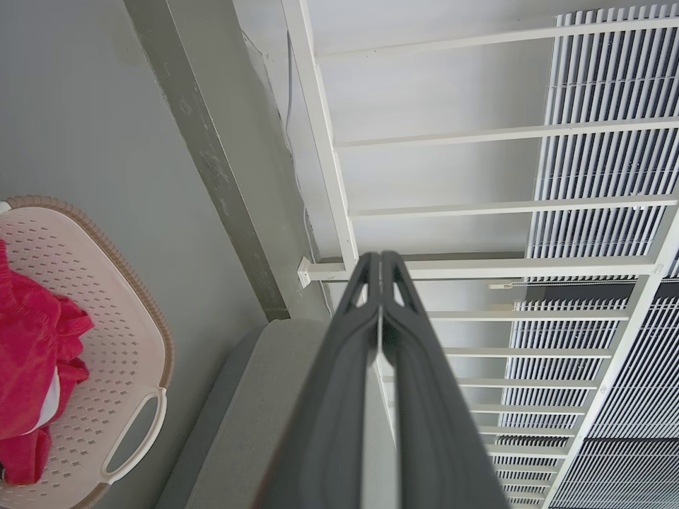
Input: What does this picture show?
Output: A grey gripper is seen in front of white railings and blinds, with a pale basket of red fabric off to the left.
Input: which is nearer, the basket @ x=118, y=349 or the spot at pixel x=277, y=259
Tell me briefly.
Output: The basket @ x=118, y=349, by the look of it.
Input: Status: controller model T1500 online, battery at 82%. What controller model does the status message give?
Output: The controller model is T1500.
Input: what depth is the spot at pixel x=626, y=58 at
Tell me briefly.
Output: It's about 26.4 in away.
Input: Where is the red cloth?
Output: In the pale pink basket
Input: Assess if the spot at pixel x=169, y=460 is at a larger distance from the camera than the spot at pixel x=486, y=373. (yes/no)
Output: no
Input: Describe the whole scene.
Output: The view is tilted, with a grey gripper in the middle pointing into the scene. On the left, a pale pink perforated basket holding red fabric sits near a plain grey surface. On the right are white metal bars, with slatted blinds beyond them.
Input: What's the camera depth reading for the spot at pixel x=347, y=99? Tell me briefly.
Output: It's roughly 38.1 in from the lens.
